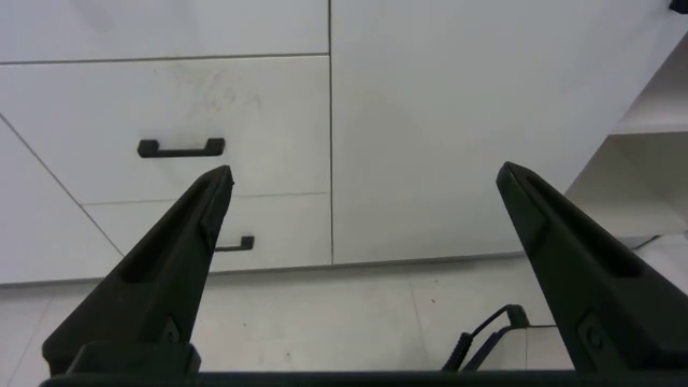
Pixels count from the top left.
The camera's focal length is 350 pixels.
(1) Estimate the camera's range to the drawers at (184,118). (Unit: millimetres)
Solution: Roughly 413 millimetres.
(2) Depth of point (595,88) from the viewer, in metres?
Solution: 0.429 metres or so.
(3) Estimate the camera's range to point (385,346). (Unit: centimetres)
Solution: It's roughly 68.1 centimetres from the lens.
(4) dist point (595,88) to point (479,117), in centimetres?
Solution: Looks like 14.1 centimetres.
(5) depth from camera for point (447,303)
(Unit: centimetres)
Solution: Around 73.7 centimetres.
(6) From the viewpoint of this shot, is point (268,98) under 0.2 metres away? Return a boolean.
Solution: false
